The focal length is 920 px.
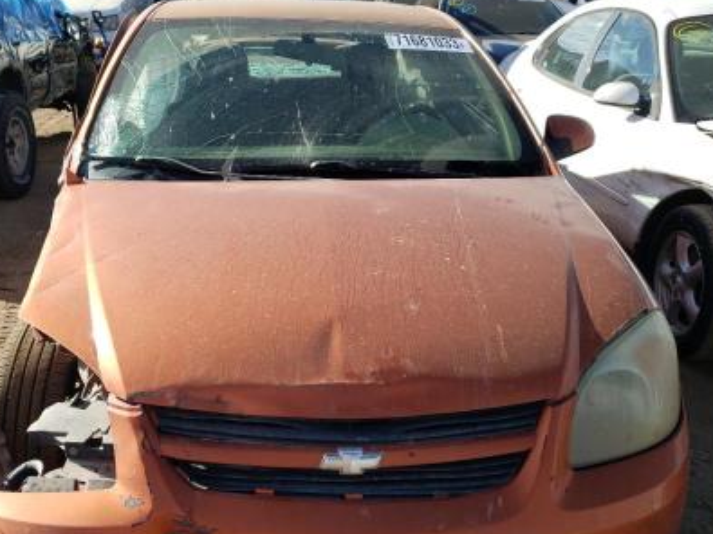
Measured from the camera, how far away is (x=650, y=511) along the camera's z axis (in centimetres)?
206

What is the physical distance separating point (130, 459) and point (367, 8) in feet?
8.46

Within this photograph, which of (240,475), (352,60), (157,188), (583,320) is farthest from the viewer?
(352,60)

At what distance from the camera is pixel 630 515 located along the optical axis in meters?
2.02

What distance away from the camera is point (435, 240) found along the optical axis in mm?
2496

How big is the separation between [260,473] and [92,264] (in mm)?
778

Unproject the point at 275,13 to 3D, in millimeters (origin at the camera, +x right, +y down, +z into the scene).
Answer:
(-326, -1008, 3727)

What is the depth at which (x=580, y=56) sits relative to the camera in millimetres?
5957

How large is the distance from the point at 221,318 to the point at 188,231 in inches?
18.7

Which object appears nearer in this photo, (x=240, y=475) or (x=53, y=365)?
(x=240, y=475)

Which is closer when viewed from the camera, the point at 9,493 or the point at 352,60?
the point at 9,493

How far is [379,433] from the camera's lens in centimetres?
192

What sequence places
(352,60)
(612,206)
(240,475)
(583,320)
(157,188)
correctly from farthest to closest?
(612,206) → (352,60) → (157,188) → (583,320) → (240,475)

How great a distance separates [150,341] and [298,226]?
653 millimetres

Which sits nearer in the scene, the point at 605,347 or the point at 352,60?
the point at 605,347

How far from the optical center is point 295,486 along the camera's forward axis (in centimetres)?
188

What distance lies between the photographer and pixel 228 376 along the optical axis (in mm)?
1923

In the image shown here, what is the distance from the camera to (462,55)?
3655 mm

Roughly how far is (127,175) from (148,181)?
0.10m

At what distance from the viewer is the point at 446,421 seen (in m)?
1.96

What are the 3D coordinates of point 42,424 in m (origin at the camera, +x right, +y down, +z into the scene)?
(-0.79, 0.40, 2.27)

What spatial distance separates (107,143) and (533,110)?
369 centimetres

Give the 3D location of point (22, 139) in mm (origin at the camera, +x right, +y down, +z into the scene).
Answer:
(-2644, -1008, 7241)
